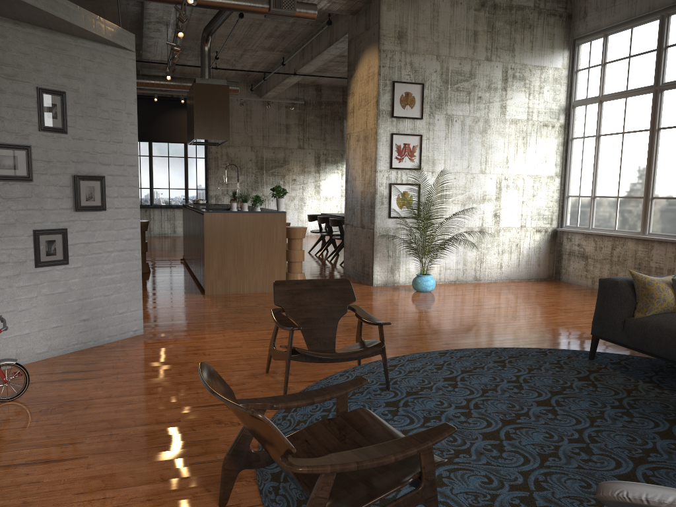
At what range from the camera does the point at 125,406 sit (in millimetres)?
4264

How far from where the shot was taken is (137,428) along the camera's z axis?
3.87 m

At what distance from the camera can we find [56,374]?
495 centimetres

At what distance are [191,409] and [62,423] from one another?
85 centimetres

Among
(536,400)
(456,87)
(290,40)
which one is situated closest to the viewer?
(536,400)

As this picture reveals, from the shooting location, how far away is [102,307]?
5.89m

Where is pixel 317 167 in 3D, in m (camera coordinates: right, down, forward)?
(-0.72, -3.73, 20.80)

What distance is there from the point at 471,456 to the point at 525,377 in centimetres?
178

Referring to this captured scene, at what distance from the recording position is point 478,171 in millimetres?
10250

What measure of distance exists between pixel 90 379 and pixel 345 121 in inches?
685

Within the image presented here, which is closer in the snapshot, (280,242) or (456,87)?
(280,242)

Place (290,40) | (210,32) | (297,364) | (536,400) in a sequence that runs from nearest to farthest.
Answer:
1. (536,400)
2. (297,364)
3. (210,32)
4. (290,40)

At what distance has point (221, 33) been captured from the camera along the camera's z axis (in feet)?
45.9

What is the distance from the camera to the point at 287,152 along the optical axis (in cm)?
2038

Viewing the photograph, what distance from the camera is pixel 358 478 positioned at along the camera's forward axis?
8.68ft

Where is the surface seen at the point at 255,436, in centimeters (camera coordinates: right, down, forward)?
(-34, 68, 242)

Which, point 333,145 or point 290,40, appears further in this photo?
point 333,145

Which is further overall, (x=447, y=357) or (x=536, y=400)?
(x=447, y=357)

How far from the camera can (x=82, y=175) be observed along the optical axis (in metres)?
5.53

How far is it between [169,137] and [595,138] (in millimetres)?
13523

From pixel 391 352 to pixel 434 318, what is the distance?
1.76m

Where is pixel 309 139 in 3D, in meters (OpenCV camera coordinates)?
(-0.99, -4.67, 20.56)

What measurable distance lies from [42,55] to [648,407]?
19.0 feet
